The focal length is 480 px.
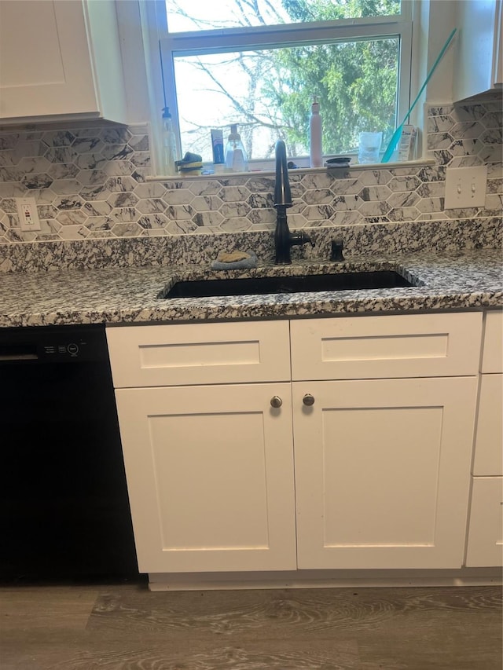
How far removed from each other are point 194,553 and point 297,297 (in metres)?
0.82

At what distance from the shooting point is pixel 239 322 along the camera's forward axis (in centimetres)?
120

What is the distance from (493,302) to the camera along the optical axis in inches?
44.8

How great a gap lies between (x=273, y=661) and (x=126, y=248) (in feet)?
4.59

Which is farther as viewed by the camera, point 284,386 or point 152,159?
point 152,159

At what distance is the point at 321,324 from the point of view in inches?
46.8

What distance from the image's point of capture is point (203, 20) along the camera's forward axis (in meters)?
1.76

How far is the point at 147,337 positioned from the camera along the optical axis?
1215mm

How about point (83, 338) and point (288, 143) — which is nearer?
point (83, 338)

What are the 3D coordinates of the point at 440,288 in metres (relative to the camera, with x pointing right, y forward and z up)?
(0.47, 1.19, 0.12)

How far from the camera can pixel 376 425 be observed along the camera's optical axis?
1.27 metres

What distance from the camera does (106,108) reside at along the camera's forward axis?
4.89ft

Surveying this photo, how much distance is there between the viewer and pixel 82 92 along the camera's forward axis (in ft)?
4.58

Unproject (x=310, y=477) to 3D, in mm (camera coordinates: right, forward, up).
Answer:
(162, 1323, -396)

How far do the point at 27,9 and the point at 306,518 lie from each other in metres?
1.63

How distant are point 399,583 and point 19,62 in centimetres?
191

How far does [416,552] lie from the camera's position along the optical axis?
54.1 inches

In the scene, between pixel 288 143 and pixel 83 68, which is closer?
pixel 83 68

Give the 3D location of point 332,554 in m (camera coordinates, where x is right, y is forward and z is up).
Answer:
(0.24, 1.39, -0.64)

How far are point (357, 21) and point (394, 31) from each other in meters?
0.14

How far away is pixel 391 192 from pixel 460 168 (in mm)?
241
